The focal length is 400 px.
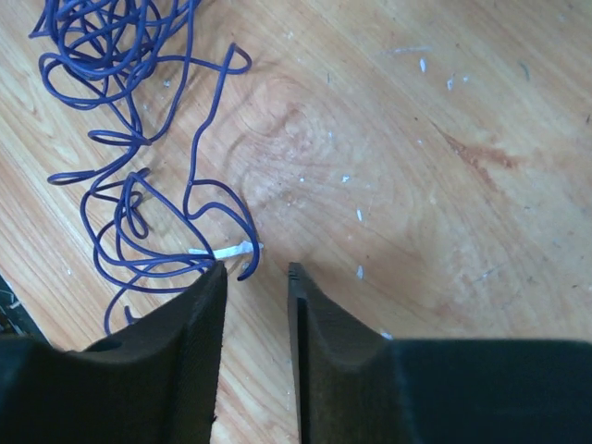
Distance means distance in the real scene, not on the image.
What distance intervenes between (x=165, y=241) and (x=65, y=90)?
8.6cm

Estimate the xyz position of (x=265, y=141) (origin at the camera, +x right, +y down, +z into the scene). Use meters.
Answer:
(-0.012, -0.031, 0.153)

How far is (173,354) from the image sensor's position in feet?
0.22

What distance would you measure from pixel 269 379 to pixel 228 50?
0.434 ft

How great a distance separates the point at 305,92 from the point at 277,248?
6.0 centimetres

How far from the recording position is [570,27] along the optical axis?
12.2 cm

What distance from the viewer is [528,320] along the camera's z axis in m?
0.13

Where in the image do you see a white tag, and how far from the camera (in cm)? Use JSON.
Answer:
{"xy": [231, 251], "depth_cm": 16.1}

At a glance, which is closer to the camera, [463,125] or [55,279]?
[463,125]

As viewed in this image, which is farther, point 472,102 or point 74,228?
point 74,228

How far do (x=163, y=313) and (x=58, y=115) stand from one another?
5.42 inches

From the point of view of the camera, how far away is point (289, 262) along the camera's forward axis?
0.15 m

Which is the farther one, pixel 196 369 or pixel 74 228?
pixel 74 228

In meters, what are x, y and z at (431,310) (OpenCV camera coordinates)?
(0.047, 0.031, 0.142)

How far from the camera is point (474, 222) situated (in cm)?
13.5

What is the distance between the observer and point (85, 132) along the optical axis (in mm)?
176

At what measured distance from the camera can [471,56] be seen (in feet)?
0.43

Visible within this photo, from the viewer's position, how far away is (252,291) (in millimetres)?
161
